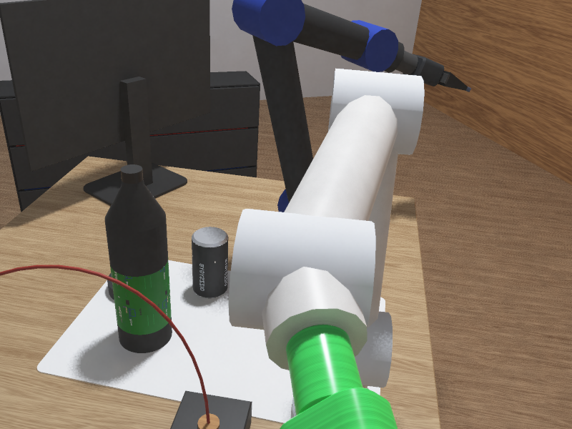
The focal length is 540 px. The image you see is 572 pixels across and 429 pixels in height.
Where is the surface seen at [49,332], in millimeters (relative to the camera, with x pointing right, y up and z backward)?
(-399, -199, -911)

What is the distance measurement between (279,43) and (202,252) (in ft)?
1.240

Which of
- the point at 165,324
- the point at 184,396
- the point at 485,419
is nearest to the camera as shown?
the point at 184,396

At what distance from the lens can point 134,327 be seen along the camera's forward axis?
85.2 cm

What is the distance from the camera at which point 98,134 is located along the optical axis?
4.026ft

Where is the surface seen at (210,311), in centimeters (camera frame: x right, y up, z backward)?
(-13.7, -17.6, -98.0)

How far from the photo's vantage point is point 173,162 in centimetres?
192.5

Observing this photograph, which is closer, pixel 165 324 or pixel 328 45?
pixel 165 324

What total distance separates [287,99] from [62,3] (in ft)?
1.631

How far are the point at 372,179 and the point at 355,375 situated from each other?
220mm

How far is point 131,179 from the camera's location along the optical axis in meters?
0.754

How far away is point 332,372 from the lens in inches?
13.45

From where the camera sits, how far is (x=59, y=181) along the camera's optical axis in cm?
137.6

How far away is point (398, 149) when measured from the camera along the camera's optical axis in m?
0.653

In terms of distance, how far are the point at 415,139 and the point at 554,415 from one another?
1.471 m

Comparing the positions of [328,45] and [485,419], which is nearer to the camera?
[328,45]

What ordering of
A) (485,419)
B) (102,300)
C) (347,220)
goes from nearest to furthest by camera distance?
(347,220), (102,300), (485,419)

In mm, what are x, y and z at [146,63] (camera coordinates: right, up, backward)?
(-327, 354, -1268)

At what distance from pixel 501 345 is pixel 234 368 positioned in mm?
1429

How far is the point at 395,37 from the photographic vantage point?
3.561ft

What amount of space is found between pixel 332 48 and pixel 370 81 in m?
0.403

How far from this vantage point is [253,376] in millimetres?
852

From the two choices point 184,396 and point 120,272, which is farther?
point 120,272
